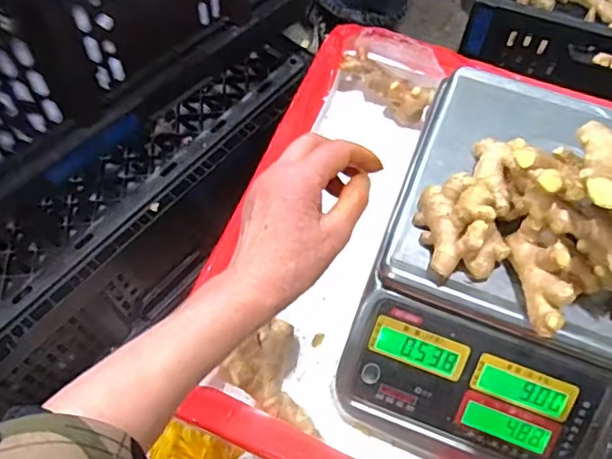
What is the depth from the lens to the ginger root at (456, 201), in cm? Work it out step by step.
Edges: (485, 139), (484, 280)
True size across the line of sight: about 10.7 cm
Size in pixels = sqrt((485 - 484)^2 + (280 - 139)^2) = 141 px
Focal length: about 580 px
Depth = focal length * true size / size in pixels = 580 * 10.7 / 141 = 44.0 cm
